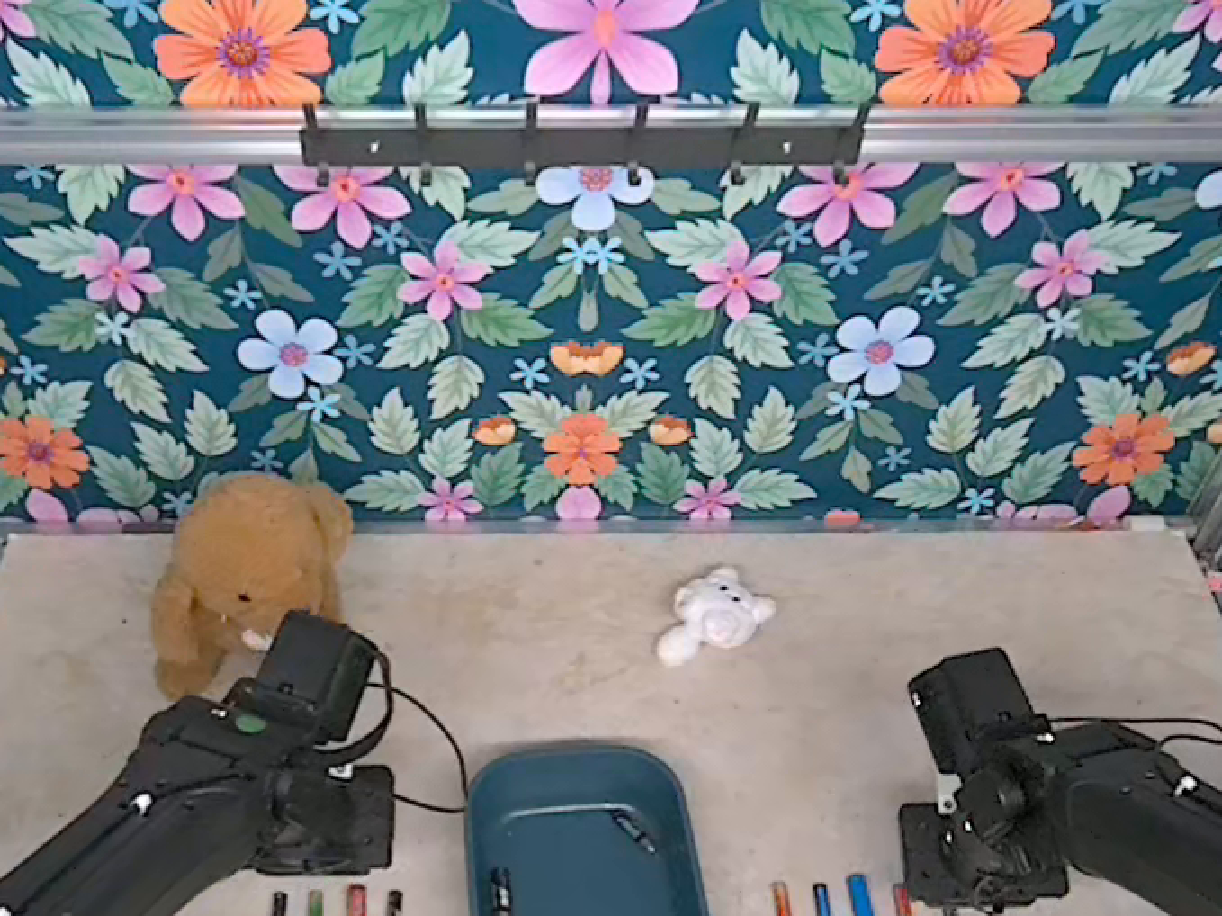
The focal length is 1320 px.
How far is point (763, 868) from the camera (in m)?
1.003
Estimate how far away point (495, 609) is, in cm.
117.4
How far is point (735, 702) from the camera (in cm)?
110.8
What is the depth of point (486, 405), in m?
1.164
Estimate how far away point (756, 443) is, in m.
1.198
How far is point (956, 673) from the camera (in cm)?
78.9
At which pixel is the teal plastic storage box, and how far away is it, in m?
(594, 915), 0.975 m
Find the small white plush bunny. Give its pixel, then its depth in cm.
(713, 609), 111.9 cm
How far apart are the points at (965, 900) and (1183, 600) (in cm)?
49.6
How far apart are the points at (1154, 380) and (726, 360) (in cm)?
37.6
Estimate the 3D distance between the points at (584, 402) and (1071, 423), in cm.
43.8
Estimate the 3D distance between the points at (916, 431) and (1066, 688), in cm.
26.4
